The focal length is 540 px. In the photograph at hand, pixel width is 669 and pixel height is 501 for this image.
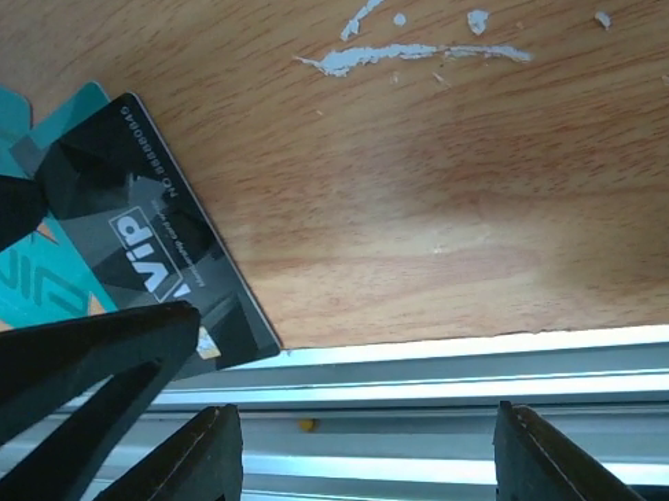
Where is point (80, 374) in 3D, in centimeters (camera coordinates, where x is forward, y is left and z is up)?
(10.4, 4.8, -2.3)

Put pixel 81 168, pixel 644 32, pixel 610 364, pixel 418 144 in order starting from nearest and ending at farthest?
pixel 644 32
pixel 418 144
pixel 610 364
pixel 81 168

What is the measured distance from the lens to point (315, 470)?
18.0 centimetres

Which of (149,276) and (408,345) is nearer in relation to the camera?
(408,345)

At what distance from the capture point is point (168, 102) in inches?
5.60

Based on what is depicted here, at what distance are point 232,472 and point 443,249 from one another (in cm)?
6.7

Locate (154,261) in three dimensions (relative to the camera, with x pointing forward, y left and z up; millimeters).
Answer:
(169, 55, -3)

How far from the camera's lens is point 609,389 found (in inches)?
5.72

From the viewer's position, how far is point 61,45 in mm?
149

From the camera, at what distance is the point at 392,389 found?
0.584ft

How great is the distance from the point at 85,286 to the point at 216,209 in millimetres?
68

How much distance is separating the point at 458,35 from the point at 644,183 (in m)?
0.048

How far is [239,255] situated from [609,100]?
0.101 meters

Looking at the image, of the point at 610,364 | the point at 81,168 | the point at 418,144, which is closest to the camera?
the point at 418,144

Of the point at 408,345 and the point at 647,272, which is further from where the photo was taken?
the point at 408,345

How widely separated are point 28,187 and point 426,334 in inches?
5.07

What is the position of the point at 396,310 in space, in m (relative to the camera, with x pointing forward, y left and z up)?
(0.142, -0.016, -0.016)

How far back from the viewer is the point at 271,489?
0.640 feet

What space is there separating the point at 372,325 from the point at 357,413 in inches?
2.16

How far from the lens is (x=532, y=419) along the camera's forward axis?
8.4 cm

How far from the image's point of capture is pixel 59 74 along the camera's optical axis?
0.153m

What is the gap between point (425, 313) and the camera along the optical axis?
138 millimetres
